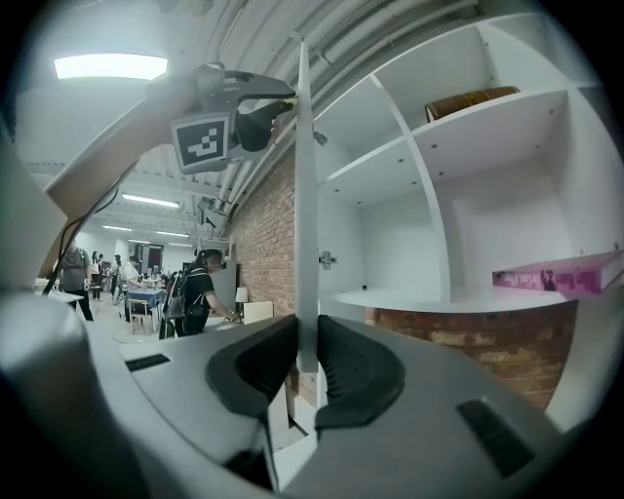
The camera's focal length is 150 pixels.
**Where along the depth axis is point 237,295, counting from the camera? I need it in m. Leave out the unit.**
1.68

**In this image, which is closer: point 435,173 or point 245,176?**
point 435,173

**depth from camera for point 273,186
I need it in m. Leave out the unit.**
1.49

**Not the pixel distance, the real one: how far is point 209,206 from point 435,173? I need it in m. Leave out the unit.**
3.73

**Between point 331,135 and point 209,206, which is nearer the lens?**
point 331,135

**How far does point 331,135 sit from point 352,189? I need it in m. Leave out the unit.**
0.30

